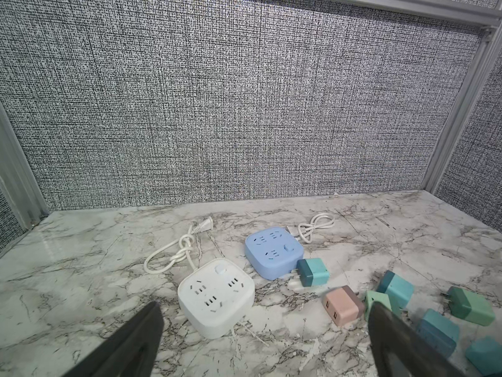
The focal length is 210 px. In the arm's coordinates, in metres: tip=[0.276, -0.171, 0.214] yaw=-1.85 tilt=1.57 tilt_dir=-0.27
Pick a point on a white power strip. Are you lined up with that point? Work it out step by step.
White power strip: at (215, 292)
Going straight down, the gripper lands: below the image
Gap right in the image ≈ -0.055 m
Gap up in the image ≈ 0.158 m
Image right, in the arm's axes = (cos(yaw), sin(yaw)) = (cos(-1.85), sin(-1.85)) = (-0.276, -0.961)
Image up, in the arm's axes = (-sin(yaw), cos(yaw)) = (0.961, -0.276)
Move = gap right × image right + gap up × image up = -0.055 × (-0.276, -0.961) + 0.158 × (0.961, -0.276) = (0.167, 0.009) m
New position = tip + move = (0.276, -0.171) + (0.167, 0.009) = (0.443, -0.162) m
Length of the move = √(0.167² + 0.009²) = 0.167 m
Lined up (within 0.02 m)? 0.167 ≥ 0.02, so no
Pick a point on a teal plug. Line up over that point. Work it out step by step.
Teal plug: at (313, 272)
Going straight down, the gripper lands: below the image
Gap right in the image ≈ 0.104 m
Gap up in the image ≈ 0.204 m
Image right, in the arm's axes = (cos(yaw), sin(yaw)) = (cos(-1.85), sin(-1.85)) = (-0.276, -0.961)
Image up, in the arm's axes = (-sin(yaw), cos(yaw)) = (0.961, -0.276)
Move = gap right × image right + gap up × image up = 0.104 × (-0.276, -0.961) + 0.204 × (0.961, -0.276) = (0.167, -0.156) m
New position = tip + move = (0.276, -0.171) + (0.167, -0.156) = (0.443, -0.327) m
Length of the move = √(0.167² + (-0.156)²) = 0.229 m
Lined up to begin with (within 0.02 m)? 0.229 ≥ 0.02, so no
